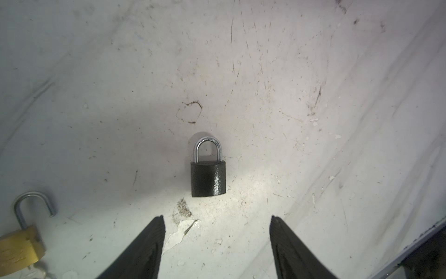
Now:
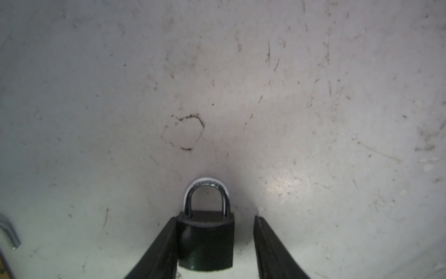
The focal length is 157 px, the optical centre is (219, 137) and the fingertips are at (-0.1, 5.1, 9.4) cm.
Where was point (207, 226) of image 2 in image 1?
[210, 164]
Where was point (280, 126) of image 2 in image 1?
[244, 106]
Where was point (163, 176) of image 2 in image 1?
[177, 141]
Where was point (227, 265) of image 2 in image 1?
[223, 191]
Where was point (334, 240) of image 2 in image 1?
[280, 171]
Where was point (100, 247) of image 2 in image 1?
[130, 202]
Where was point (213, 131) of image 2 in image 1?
[207, 111]
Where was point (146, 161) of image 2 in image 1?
[166, 132]
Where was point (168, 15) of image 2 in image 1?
[178, 46]
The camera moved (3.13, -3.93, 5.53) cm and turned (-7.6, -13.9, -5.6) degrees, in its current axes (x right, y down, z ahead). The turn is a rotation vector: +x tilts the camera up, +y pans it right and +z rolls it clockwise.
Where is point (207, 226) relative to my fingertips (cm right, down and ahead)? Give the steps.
Match in image 1: (210, 164)
Lens distortion: small
Corrected for the turn = (210, 164) rotated by (7.6, 13.9, 5.6) degrees = (247, 144)
Shift in y = 144 - 226 = -82 px
Pixels from centre = 144 - 137 = 7 px
Depth = (focal length * move down - pixels from centre * move ahead) / shift = (157 * (-3.93) - 7 * 5.53) / (-82) = (-617.01 - 38.71) / (-82) = -655.72 / (-82) = 8.0 cm
Right of the camera ≈ -0.6 cm
Down from the camera ≈ 4.3 cm
Offset = (right, down, depth) - fingertips = (-0.6, 4.3, 8.0) - (-0.1, 5.1, 9.4) = (-0.5, -0.8, -1.4) cm
Between the fingers? maybe
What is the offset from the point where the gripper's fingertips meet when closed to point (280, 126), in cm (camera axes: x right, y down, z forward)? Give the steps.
Match in image 1: (244, 106)
Lens distortion: small, but non-square pixels can throw off triangulation
Depth by eye ≈ 8.7 cm
Right of the camera = (x - centre x) * depth / focal length = (280 - 219) * 8.7 / 157 = 3.4 cm
Down from the camera = (y - centre y) * depth / focal length = (126 - 137) * 8.7 / 157 = -0.6 cm
Offset = (right, down, depth) - fingertips = (3.4, -0.6, 8.7) - (-0.1, 5.1, 9.4) = (3.5, -5.7, -0.7) cm
Between the fingers? no
